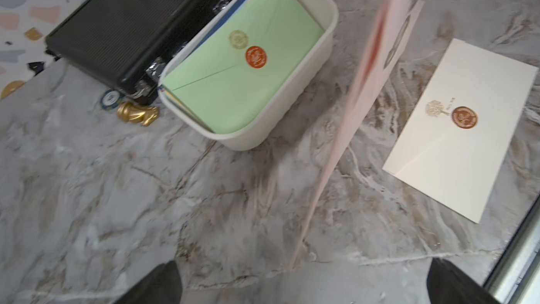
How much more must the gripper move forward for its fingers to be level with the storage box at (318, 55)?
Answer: 11.4 inches.
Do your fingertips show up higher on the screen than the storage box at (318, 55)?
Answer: No.
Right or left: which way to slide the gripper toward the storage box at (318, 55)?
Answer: Right.
